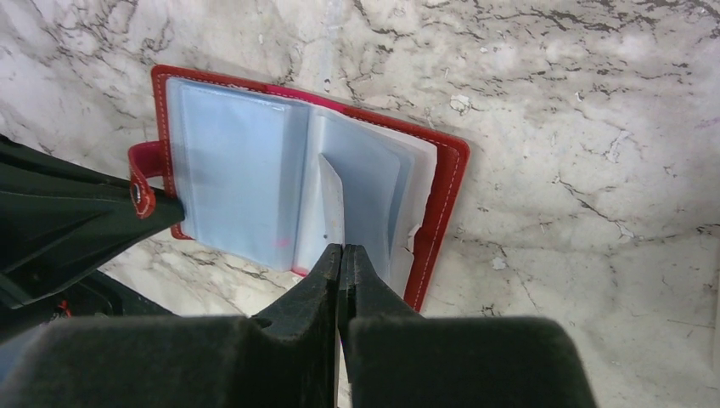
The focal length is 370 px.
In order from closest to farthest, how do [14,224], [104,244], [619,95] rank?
[619,95]
[14,224]
[104,244]

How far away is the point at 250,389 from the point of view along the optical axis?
1.39 inches

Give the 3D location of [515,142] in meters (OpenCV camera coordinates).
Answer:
(0.061, -0.025, 0.145)

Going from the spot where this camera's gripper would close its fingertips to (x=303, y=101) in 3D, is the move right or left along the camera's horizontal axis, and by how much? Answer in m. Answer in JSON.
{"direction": "left", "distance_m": 0.021}

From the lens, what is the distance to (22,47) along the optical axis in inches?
9.84

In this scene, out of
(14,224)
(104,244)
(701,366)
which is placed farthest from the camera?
(104,244)

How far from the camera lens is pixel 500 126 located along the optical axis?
0.477 ft

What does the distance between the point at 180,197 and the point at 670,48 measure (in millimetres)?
225

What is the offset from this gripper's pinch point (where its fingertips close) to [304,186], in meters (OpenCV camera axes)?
(-0.022, -0.028, 0.036)

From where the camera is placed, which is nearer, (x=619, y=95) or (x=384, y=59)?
(x=619, y=95)

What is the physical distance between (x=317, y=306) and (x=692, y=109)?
136 mm

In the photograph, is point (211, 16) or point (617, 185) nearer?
point (617, 185)

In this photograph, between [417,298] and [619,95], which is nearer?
[619,95]

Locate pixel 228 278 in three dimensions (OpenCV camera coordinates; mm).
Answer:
(-91, 49, 249)

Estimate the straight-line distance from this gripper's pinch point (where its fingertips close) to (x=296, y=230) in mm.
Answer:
56

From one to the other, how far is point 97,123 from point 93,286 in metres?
0.16

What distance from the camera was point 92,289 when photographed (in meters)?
0.32

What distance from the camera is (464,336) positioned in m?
0.03

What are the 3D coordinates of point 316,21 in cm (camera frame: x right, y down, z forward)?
(-2.0, -8.1, 16.0)

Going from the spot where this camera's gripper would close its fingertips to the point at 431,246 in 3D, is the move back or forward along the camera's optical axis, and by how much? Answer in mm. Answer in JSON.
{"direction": "forward", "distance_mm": 24}

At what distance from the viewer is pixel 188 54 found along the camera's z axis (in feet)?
0.64

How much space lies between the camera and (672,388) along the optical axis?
15.5 cm

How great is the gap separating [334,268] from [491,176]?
0.263 feet

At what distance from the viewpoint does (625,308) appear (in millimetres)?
151

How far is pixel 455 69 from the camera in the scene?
14.5 cm

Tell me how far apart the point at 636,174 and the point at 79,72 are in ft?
1.02

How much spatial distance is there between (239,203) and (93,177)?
74mm
